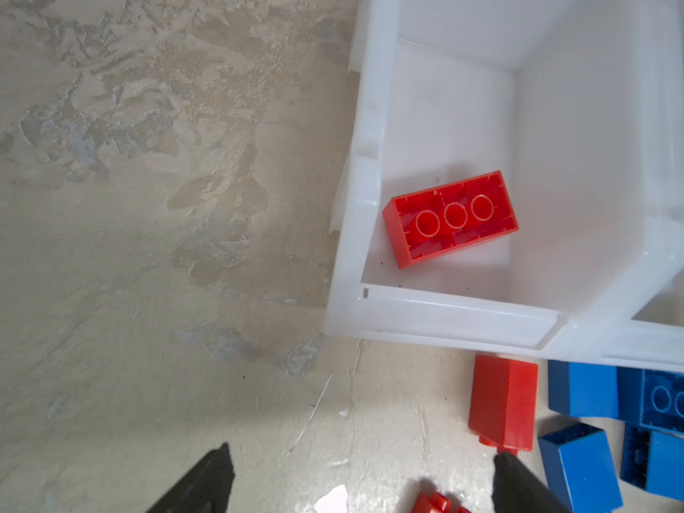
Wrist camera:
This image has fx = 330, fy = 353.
<question>Filling the blank in 'the red lego @ 459,215 is to the ___ of the blue brick @ 576,449', which word makes it false, left or right?</question>
<answer>right</answer>
<question>If a level laser beam moves upward across the image from its bottom, which of the red lego @ 459,215 or the blue brick @ 576,449 does it cross first?</question>
<answer>the blue brick</answer>
<question>Horizontally in the camera view, the space between the blue brick @ 576,449 and the red lego @ 459,215 lies on which side of the red lego @ 459,215, left or right?</question>
<answer>right</answer>
